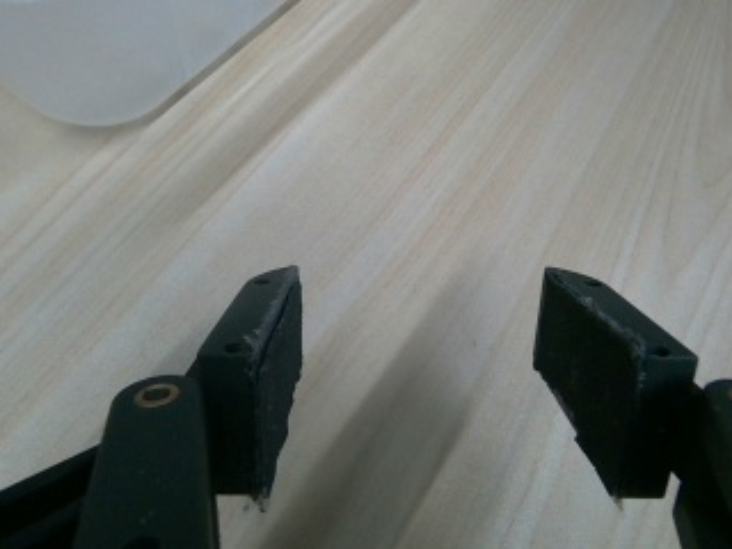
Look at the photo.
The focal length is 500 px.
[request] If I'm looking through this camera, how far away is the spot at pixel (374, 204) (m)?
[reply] I'd estimate 0.15 m.
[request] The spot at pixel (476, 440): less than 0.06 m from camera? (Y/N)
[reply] N
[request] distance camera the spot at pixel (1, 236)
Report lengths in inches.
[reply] Roughly 5 in.
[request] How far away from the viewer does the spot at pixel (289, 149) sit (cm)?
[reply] Looks like 15 cm.
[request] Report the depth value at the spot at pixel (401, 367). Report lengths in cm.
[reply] About 13 cm.
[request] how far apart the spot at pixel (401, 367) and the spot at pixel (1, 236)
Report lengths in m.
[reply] Around 0.11 m, point to point.
